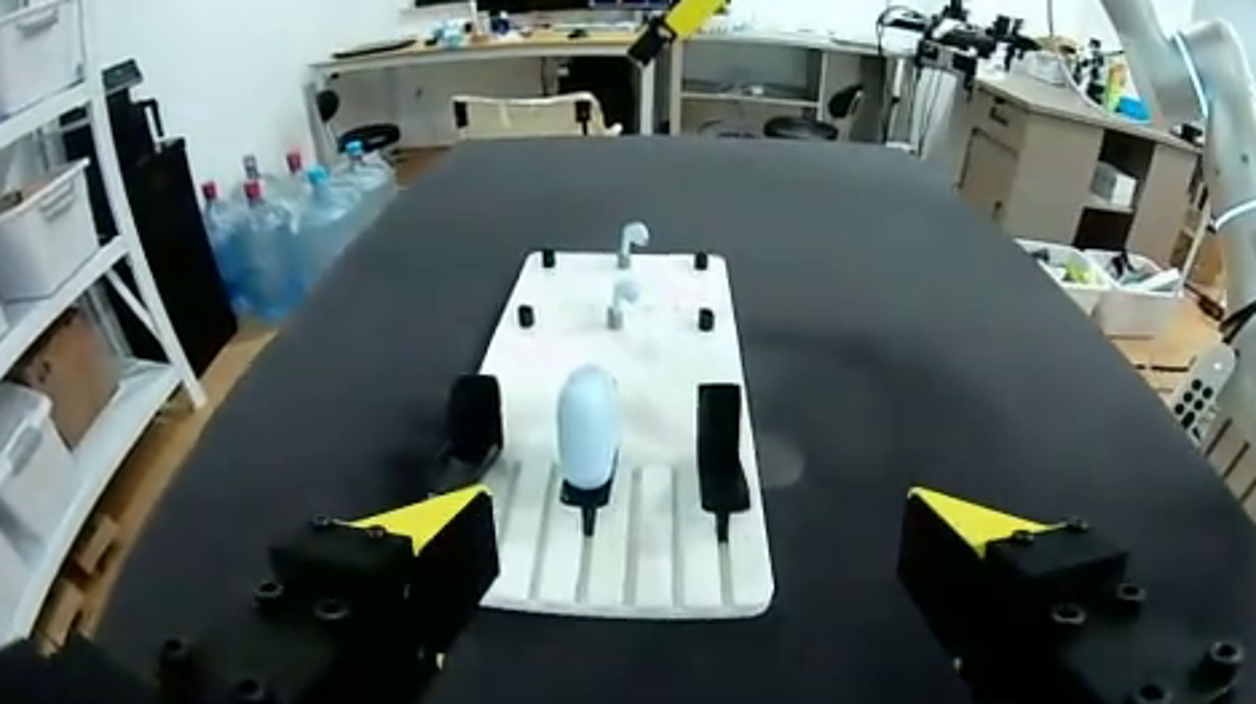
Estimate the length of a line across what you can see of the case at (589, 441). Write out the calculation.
Actual size ~ 5.5 cm
Edge pixels: (589, 365), (589, 493)
Apparent size = 493 - 365 = 128 px
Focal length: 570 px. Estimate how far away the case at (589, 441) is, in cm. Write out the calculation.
Depth = focal length * actual size / apparent size = 570 * 5.5 / 128 = 24.5 cm
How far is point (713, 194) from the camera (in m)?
0.60
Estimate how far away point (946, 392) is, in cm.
33.4
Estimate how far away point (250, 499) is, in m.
0.22
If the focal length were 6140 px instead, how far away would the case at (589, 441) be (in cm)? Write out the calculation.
Depth = focal length * actual size / apparent size = 6140 * 5.5 / 128 = 263.8 cm
